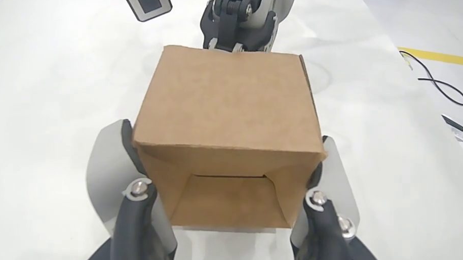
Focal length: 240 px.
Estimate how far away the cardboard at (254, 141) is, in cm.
9.5
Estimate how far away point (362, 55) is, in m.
0.331
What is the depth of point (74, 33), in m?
0.290
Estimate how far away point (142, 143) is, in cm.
9.3
